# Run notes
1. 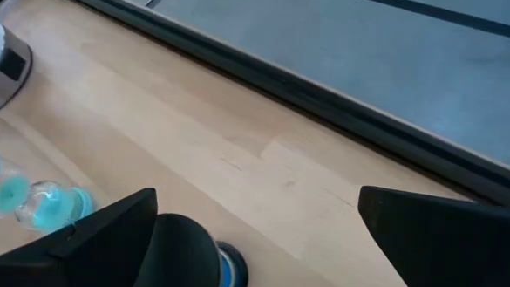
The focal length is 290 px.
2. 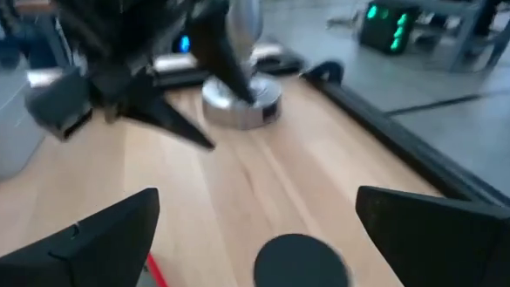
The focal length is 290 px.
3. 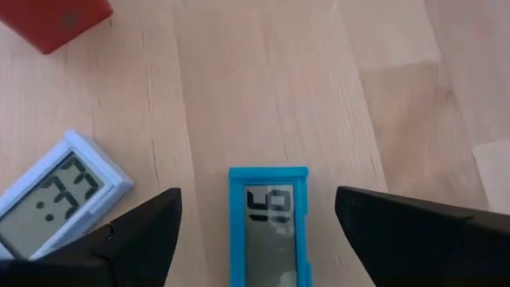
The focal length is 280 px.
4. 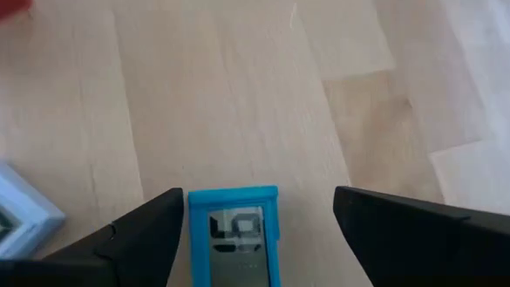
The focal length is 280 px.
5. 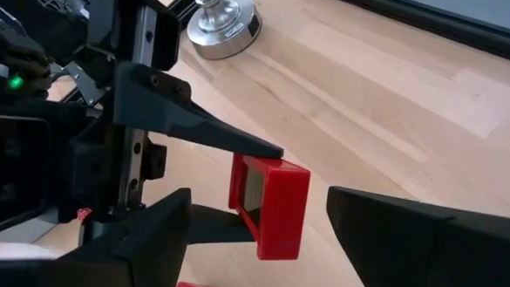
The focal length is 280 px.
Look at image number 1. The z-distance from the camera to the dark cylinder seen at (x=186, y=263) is 4 inches.
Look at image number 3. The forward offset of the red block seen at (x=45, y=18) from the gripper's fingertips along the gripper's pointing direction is 2 inches.
